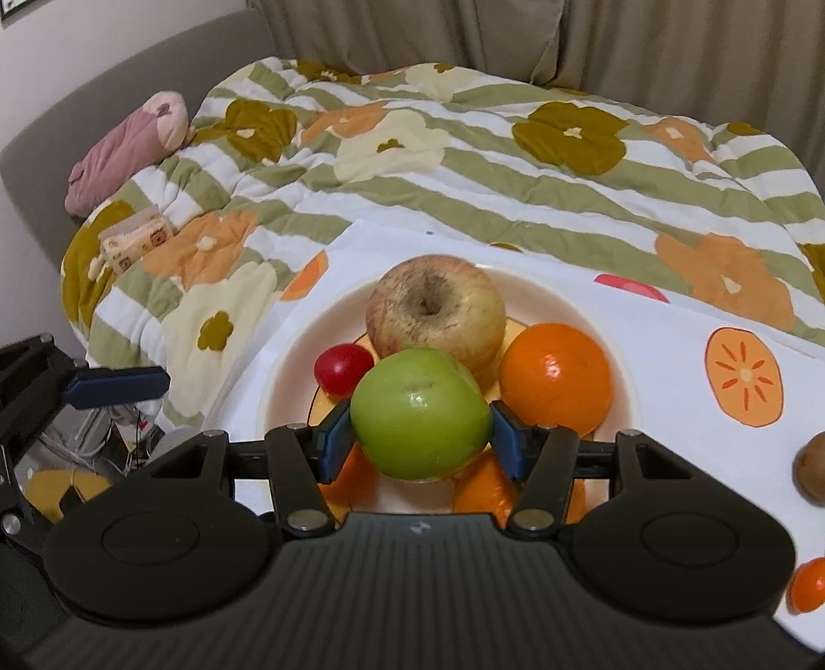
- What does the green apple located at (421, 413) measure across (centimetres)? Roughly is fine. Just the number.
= 4
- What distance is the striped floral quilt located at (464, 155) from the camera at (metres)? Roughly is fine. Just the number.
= 0.70
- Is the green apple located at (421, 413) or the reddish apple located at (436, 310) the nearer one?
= green apple
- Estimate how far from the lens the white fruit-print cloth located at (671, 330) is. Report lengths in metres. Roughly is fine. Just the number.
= 0.24
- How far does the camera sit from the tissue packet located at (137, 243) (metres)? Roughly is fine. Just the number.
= 0.60
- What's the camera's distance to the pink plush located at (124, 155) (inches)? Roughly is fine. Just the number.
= 26
